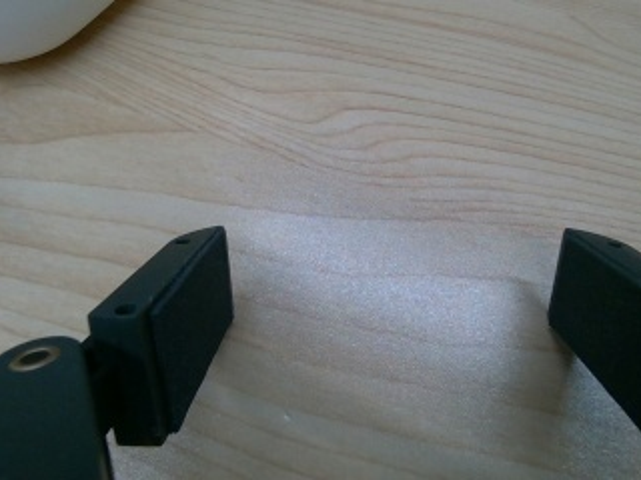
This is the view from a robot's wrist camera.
(1) In this image, which is closer: the spot at pixel column 587, row 63 or the spot at pixel column 237, row 391?
(A) the spot at pixel column 237, row 391
(B) the spot at pixel column 587, row 63
Solution: A
(2) Camera-to-spot at pixel column 255, row 267 range?
(A) 17 millimetres
(B) 59 millimetres
(C) 109 millimetres
(D) 31 millimetres
Solution: C
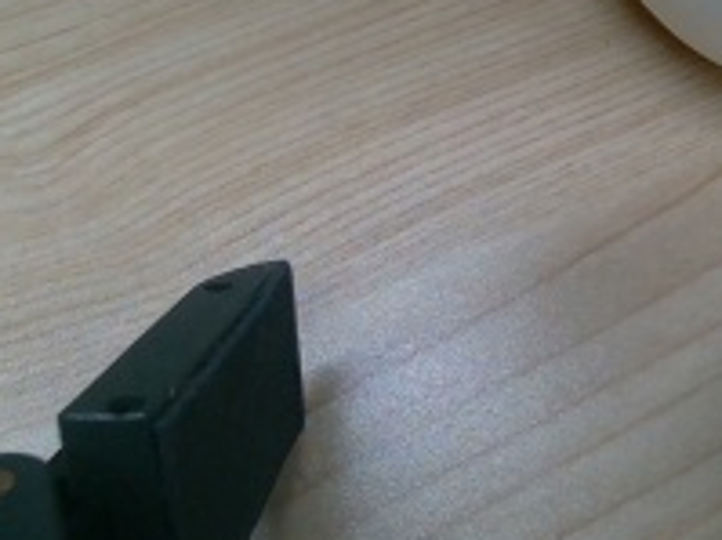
(3) In this image, which is closer: the spot at pixel column 542, row 411 or the spot at pixel column 455, row 27?
(A) the spot at pixel column 542, row 411
(B) the spot at pixel column 455, row 27
Solution: A
(4) Camera-to-spot at pixel column 375, row 291 range?
(A) 241 millimetres
(B) 1057 millimetres
(C) 115 millimetres
(D) 505 millimetres
Solution: C
